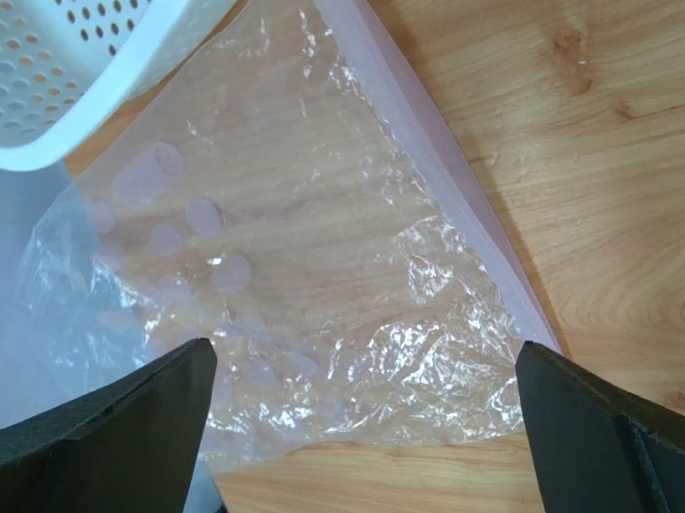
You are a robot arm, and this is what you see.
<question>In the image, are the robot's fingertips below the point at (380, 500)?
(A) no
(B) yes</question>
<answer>A</answer>
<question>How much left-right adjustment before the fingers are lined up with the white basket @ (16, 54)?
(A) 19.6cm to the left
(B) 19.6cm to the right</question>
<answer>A</answer>
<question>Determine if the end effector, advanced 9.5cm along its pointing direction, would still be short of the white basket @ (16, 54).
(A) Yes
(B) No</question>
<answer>A</answer>
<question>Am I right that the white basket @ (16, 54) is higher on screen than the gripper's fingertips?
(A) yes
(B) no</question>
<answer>A</answer>
